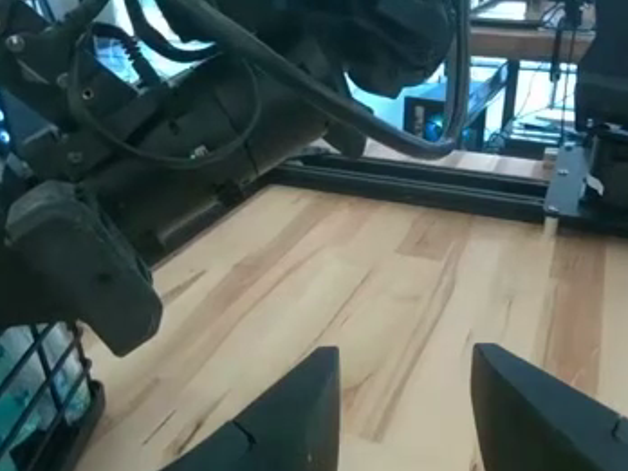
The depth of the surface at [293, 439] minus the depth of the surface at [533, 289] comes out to -0.38 m.
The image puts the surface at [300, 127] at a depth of 0.26 m.
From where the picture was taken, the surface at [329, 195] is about 0.63 m away.
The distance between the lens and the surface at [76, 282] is 0.18 m.
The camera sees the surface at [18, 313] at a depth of 0.24 m.
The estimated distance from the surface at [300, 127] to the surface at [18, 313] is 0.14 m.
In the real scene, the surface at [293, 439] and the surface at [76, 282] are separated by 0.13 m, point to point.
